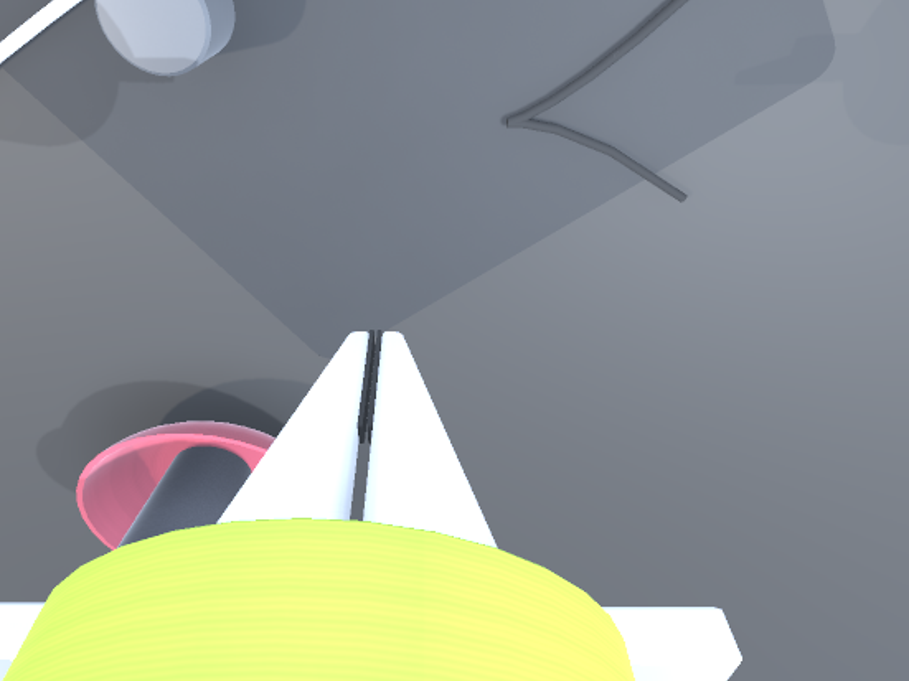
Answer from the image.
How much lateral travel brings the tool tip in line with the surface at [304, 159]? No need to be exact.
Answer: 0.04 metres left, approximately.
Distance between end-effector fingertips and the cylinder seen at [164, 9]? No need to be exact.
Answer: 0.13 metres from the fingertips.
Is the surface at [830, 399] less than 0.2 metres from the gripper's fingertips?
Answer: No
